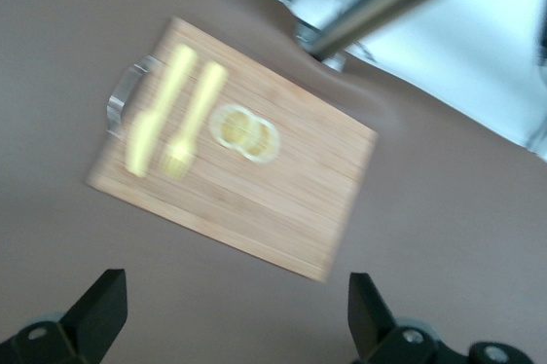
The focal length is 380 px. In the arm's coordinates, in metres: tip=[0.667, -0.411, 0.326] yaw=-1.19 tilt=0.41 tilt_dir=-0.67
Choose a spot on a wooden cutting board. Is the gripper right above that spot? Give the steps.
Wooden cutting board: pixel (281, 209)
Where the gripper would land: (161, 230)
Offset right in the image ≈ 0.157 m
Offset up in the image ≈ 0.021 m
Image right, in the arm's axes = (cos(yaw), sin(yaw)) = (cos(-1.19), sin(-1.19)) = (0.372, -0.928)
Image up, in the arm's axes = (-sin(yaw), cos(yaw)) = (0.928, 0.372)
Move = offset right × image right + offset up × image up = 0.157 × (0.372, -0.928) + 0.021 × (0.928, 0.372) = (0.078, -0.138) m
Goal = tip + move = (0.667, -0.411) + (0.078, -0.138) = (0.745, -0.549) m
Distance to move = √(0.078² + (-0.138)²) = 0.159 m
Lined up (within 0.02 m)? 0.159 ≥ 0.02, so no
